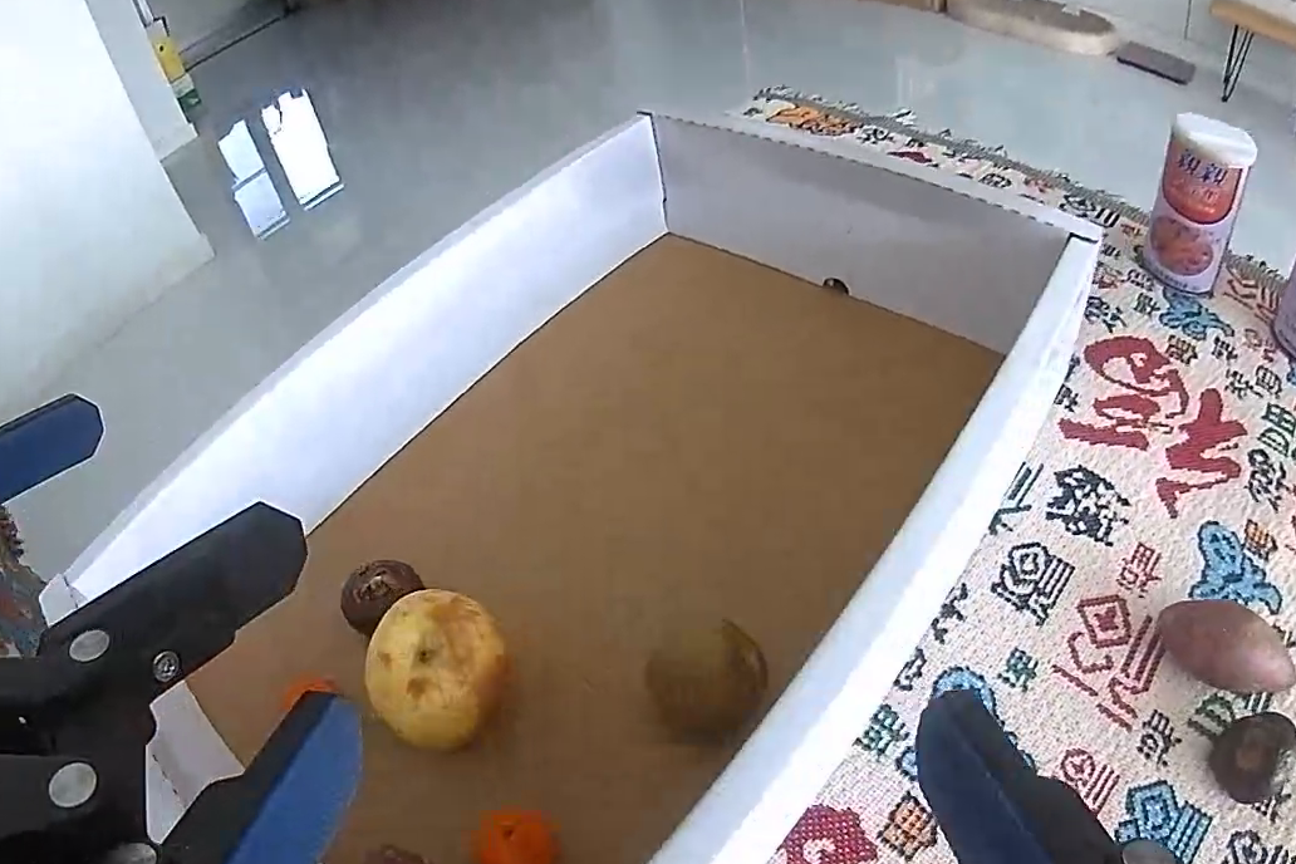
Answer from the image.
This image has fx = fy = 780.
If you read the image row by row starting at the top edge, which of the small orange at pixel (513, 845) or the shrivelled yellow apple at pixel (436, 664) comes up first?
The shrivelled yellow apple.
To look directly at the shrivelled yellow apple, should a person sharing the camera's viewpoint turn right or left?
Left.
